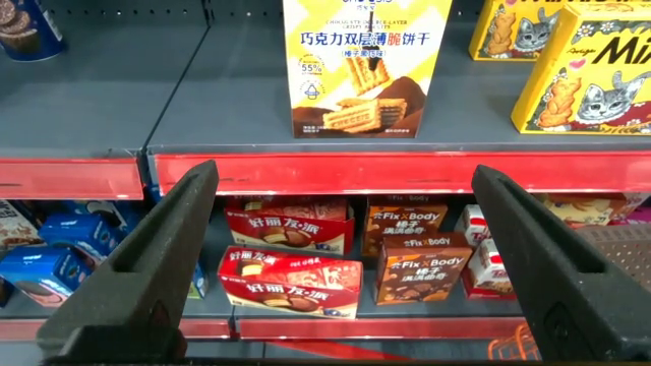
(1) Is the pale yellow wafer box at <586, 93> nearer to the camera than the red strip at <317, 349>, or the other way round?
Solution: The pale yellow wafer box is nearer the lens.
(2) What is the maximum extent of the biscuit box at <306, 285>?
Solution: Somewhere around 22.3cm.
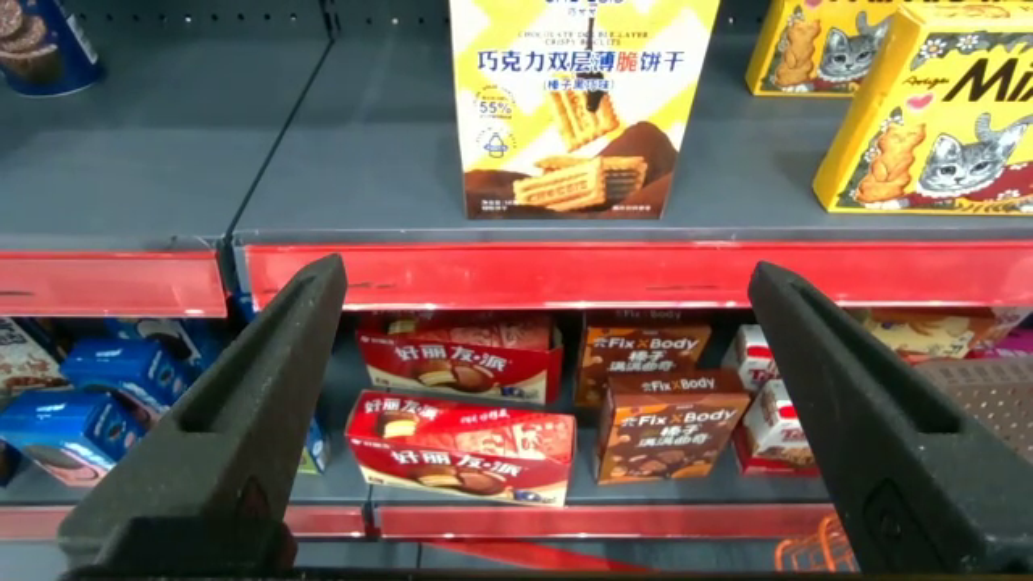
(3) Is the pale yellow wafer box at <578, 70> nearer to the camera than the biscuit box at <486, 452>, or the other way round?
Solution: The pale yellow wafer box is nearer the lens.
